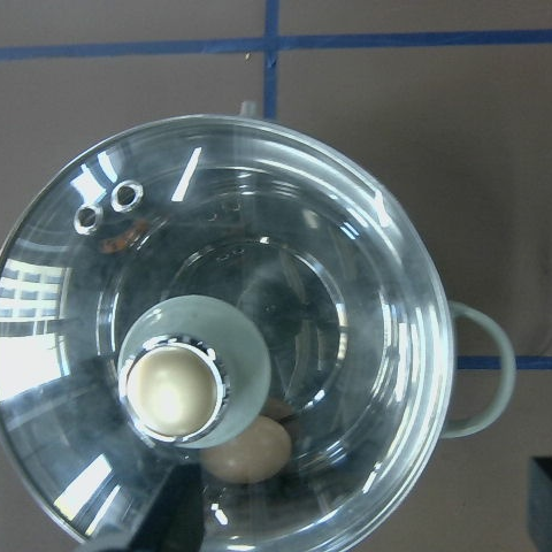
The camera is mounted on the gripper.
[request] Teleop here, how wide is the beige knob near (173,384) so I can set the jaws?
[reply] 0.037 m.
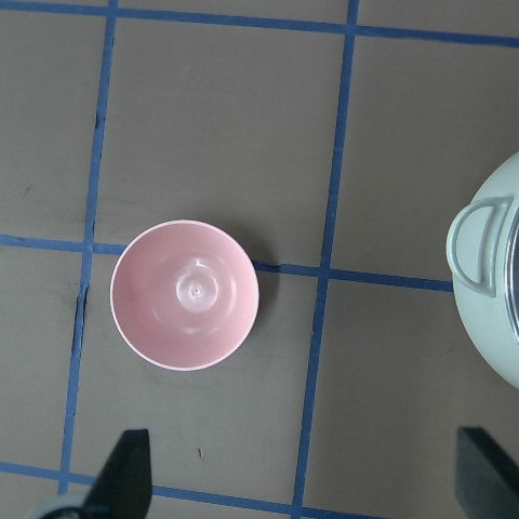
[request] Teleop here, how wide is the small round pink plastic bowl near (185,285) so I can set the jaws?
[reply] 0.134 m.
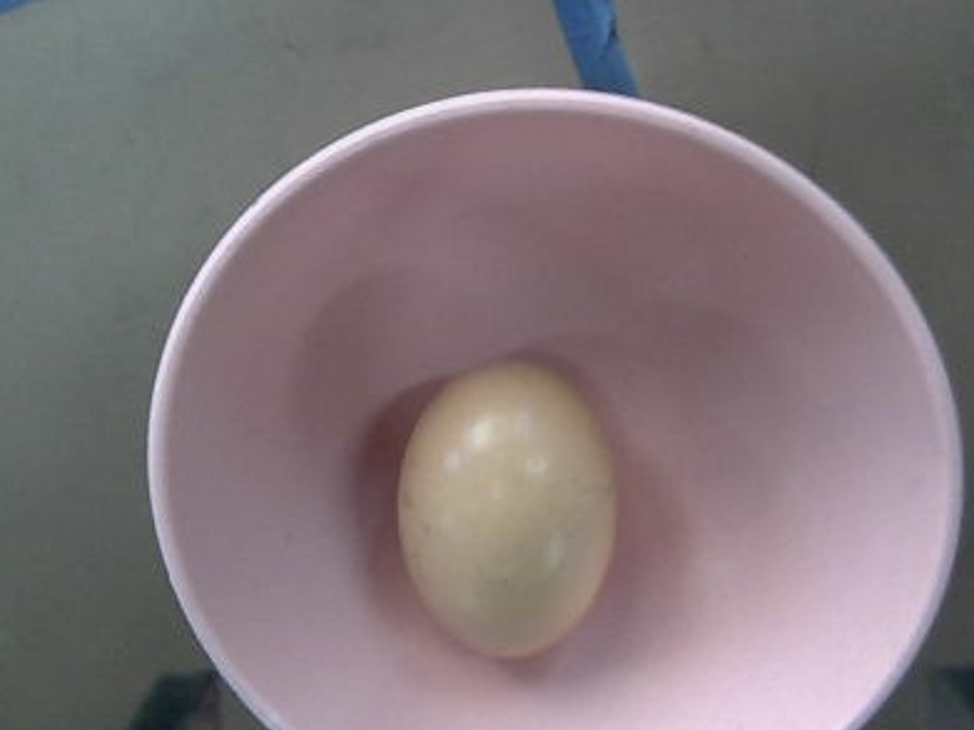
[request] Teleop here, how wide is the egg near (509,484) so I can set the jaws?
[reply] 0.042 m.
